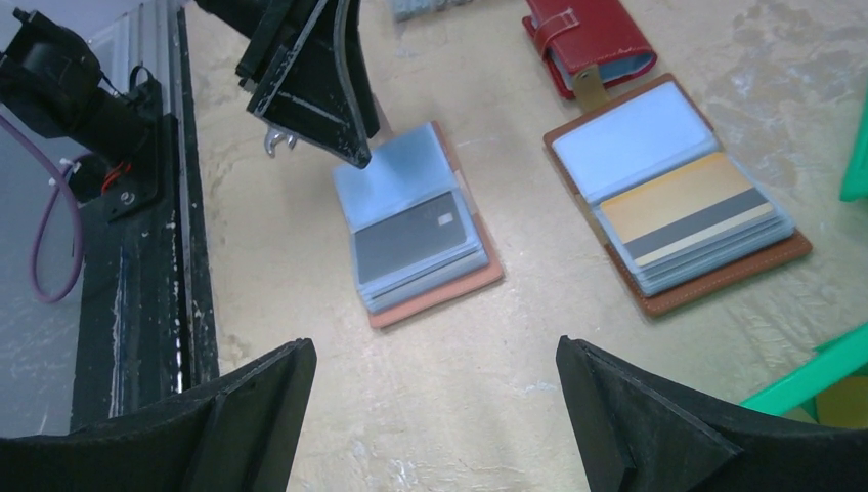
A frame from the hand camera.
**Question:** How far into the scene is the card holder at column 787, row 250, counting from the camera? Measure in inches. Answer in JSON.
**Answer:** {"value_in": 10.3}

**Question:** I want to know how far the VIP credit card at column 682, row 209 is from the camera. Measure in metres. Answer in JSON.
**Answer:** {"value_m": 0.280}

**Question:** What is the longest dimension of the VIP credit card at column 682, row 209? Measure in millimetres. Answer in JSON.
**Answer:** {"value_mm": 88}

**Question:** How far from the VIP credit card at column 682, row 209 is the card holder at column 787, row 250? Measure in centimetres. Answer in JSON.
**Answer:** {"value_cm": 6.2}

